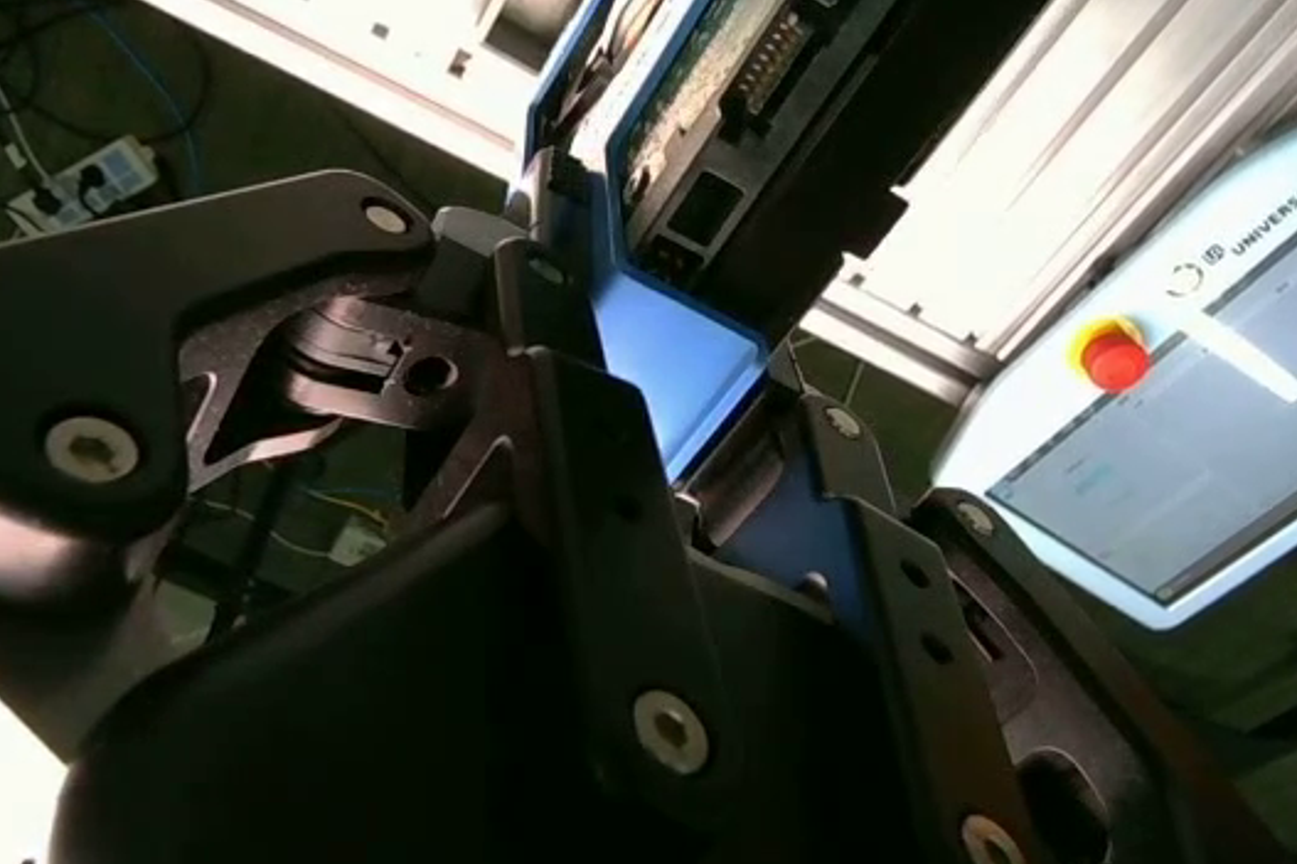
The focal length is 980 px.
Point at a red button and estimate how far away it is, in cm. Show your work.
Position in the image: (1113, 360)
Edge pixels: (1092, 339), (1136, 383)
Size in pixels = sqrt((1136 - 1092)^2 + (383 - 339)^2) = 62 px
True size ≈ 3.0 cm
Depth = focal length * true size / size in pixels = 980 * 3.0 / 62 = 47.4 cm
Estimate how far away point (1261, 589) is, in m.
1.799
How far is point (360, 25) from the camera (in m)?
0.464
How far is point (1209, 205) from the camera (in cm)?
46.4
